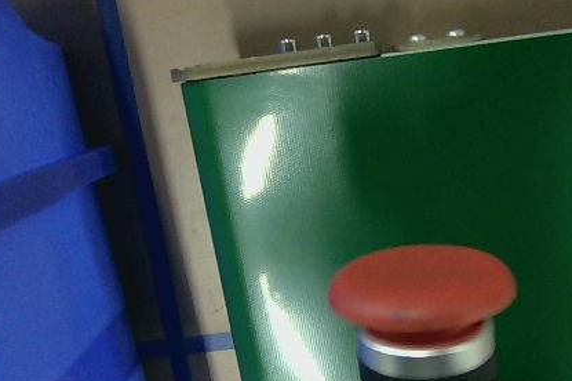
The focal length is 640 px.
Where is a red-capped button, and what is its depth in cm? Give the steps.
Pixel: (429, 290)
Endpoints: (330, 294), (514, 294)
Apparent span = 514 - 330 = 184 px
Physical span ≈ 4.4 cm
Depth = focal length · physical span / apparent span = 640 · 4.4 / 184 = 15.3 cm
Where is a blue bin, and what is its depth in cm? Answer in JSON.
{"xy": [40, 376], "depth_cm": 24.9}
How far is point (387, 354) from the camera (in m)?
0.14
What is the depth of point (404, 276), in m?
0.15
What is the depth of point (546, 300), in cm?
26.5
